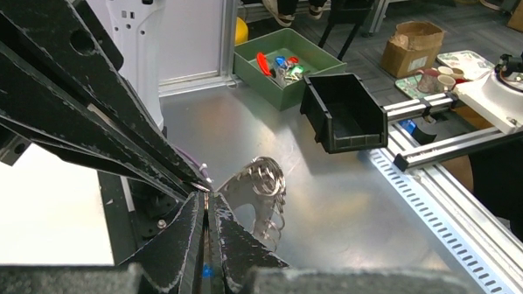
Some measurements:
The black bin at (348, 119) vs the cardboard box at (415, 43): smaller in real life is the black bin.
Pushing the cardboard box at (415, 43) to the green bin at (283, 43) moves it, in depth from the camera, closer
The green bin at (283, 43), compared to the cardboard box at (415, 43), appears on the left side in the image.
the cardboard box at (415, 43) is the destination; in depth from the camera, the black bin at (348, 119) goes farther
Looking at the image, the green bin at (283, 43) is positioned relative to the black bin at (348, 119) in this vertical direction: up.
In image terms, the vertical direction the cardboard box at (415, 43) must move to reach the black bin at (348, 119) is down.
